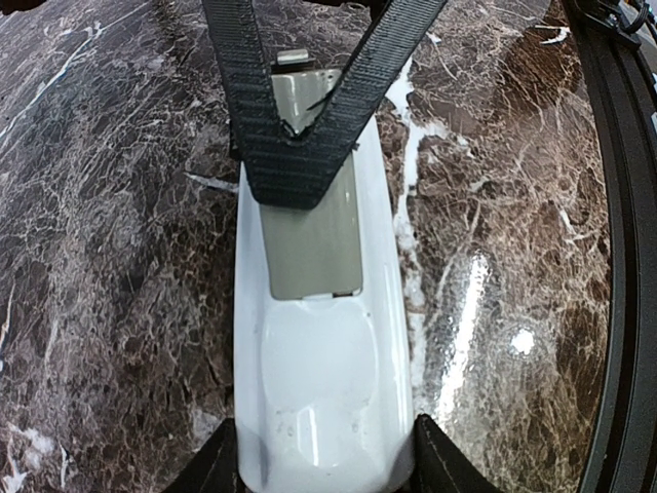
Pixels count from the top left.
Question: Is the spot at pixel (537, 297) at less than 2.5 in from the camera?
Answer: No

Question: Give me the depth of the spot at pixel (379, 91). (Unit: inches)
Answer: I'd estimate 2.7 in.

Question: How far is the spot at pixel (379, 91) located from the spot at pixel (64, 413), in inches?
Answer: Looks like 5.7 in.

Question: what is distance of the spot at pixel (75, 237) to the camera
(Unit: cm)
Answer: I'd say 12.4 cm.

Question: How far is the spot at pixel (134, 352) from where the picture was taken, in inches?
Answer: Roughly 4.2 in.

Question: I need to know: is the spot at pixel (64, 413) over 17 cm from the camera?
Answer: No

